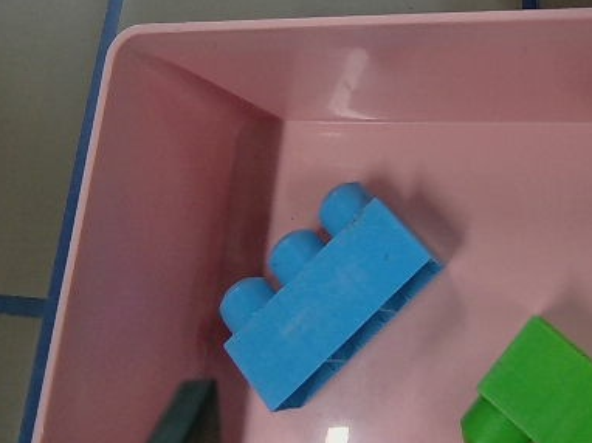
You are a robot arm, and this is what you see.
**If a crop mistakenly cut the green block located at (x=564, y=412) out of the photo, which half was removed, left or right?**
Right

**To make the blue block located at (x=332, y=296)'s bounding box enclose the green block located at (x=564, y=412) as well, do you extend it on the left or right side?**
Right

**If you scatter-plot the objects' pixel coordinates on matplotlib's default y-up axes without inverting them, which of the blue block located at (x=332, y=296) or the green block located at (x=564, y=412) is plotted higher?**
The green block

